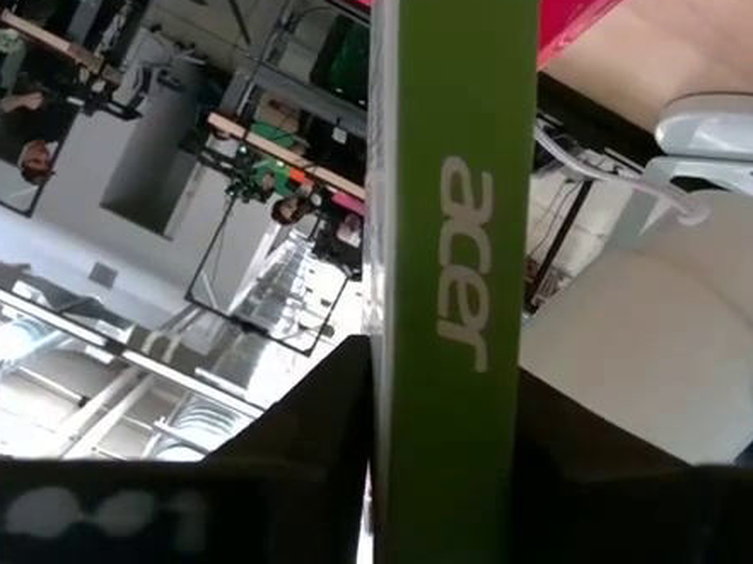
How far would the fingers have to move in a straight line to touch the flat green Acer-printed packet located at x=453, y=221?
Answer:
5.3 centimeters
